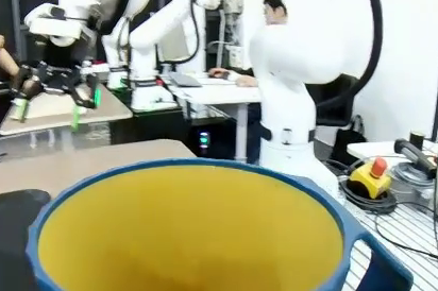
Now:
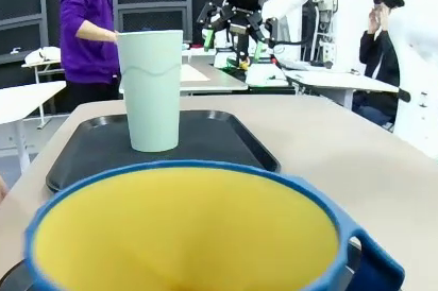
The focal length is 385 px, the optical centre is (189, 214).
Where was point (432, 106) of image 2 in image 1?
[298, 142]
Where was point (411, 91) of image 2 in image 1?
[273, 128]
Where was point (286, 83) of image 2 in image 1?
[174, 104]
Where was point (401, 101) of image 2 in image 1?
[263, 139]
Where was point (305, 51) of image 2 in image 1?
[212, 56]
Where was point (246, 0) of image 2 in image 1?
[63, 58]
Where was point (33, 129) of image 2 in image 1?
out of view
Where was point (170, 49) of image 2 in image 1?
out of view
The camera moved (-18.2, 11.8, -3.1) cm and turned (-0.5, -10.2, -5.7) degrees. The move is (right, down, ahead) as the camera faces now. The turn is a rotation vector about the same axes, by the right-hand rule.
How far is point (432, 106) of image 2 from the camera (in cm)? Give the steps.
Match in image 1: (298, 142)
Lens distortion: too large to triangulate
Depth: about 72.1 cm
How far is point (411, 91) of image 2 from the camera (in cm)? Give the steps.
Match in image 1: (273, 128)
Lens distortion: too large to triangulate
Depth: about 73.4 cm
